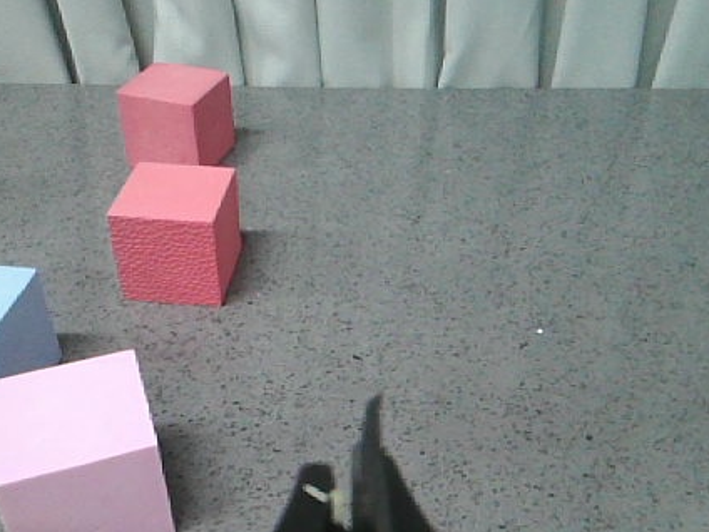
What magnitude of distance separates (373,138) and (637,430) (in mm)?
336

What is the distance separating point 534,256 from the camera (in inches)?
21.03

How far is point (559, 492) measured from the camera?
0.380 m

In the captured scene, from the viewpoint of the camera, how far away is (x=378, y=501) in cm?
9.7

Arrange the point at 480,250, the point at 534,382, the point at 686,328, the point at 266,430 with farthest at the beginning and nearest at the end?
the point at 480,250
the point at 686,328
the point at 534,382
the point at 266,430

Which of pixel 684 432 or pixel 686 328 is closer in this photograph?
pixel 684 432

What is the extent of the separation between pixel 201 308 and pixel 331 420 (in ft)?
0.389

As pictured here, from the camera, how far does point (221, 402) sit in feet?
1.383

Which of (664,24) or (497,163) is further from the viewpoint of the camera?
(664,24)

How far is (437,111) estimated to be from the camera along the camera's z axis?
0.706 meters

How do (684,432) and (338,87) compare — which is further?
(338,87)

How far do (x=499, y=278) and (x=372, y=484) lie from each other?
1.386 feet

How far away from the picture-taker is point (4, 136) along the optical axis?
2.149 ft

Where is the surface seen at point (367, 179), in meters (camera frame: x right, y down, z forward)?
(0.009, -0.064, 0.612)

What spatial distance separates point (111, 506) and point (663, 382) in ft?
0.944

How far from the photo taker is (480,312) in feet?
1.596

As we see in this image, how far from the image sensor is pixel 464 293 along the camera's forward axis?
0.501 metres

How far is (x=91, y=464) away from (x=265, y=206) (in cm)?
29.3

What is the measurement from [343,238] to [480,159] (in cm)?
15.2

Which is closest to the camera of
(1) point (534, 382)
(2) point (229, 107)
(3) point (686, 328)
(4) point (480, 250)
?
(1) point (534, 382)

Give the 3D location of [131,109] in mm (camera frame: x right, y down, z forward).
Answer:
(-158, -111, 586)

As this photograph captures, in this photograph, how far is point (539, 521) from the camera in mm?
366

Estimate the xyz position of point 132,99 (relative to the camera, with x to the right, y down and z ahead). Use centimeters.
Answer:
(-15.6, -11.6, 58.1)
